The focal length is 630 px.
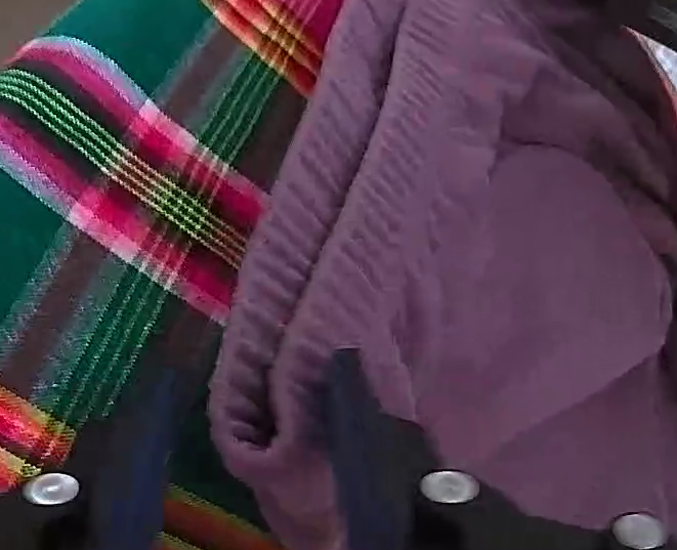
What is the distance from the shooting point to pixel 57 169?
0.12 m

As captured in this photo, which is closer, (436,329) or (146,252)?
(146,252)

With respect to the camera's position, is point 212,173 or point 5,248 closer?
point 5,248

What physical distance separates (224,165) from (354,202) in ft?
0.11

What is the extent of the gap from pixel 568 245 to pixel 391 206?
0.284ft

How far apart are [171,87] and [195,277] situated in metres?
0.05

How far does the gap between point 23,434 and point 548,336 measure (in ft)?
0.50

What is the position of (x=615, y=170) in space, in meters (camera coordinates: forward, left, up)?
(0.246, -0.117, 0.041)

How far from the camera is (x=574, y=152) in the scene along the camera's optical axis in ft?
0.77

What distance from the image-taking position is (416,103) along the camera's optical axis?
0.18m

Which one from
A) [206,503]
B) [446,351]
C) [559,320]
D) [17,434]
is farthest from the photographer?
[559,320]

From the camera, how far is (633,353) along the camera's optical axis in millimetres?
213

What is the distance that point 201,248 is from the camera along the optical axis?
5.63 inches

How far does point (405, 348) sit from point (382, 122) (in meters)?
0.06

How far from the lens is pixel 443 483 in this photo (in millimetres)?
83

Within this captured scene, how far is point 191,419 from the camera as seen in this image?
0.13 meters

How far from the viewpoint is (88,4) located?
14.0cm

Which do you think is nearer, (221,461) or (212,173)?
(221,461)

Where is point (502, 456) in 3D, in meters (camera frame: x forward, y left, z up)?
(0.179, -0.049, -0.054)

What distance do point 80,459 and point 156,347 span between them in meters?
0.04

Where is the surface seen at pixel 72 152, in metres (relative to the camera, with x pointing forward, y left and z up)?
(0.125, 0.057, 0.026)

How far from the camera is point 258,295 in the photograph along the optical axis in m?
0.13

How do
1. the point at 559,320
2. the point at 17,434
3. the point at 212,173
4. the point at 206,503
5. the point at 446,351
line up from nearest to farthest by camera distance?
1. the point at 17,434
2. the point at 206,503
3. the point at 212,173
4. the point at 446,351
5. the point at 559,320
